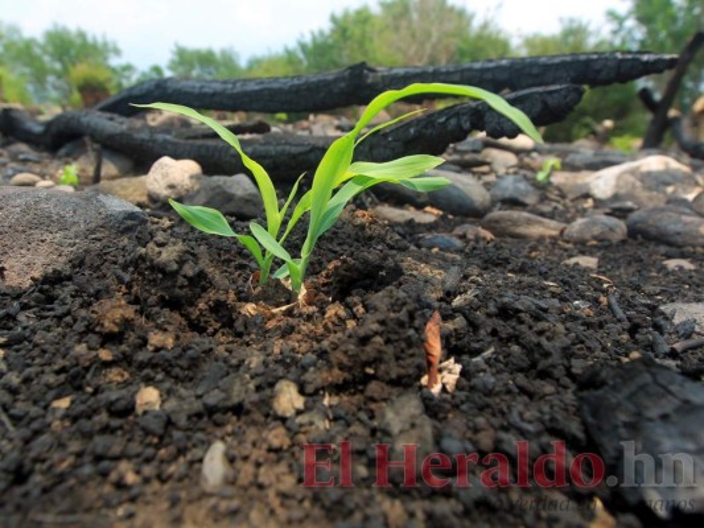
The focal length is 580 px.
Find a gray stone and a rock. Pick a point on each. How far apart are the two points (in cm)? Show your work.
Gray stone: at (521, 225), depth ≈ 58.7 cm
Rock: at (642, 181), depth ≈ 80.3 cm
Difference in the image plane ≈ 24.1 cm
Depth difference = 80.3 − 58.7 = 21.6 cm
Total distance = √(difference in the image plane² + depth difference²) = √(24.1² + 21.6²) = 32.4 cm
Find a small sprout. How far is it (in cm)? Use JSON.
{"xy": [329, 182], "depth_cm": 30.4}
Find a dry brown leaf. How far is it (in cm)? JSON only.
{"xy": [432, 349], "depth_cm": 27.6}
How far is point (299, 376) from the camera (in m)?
0.267
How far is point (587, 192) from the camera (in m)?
0.800
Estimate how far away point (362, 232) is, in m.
0.408
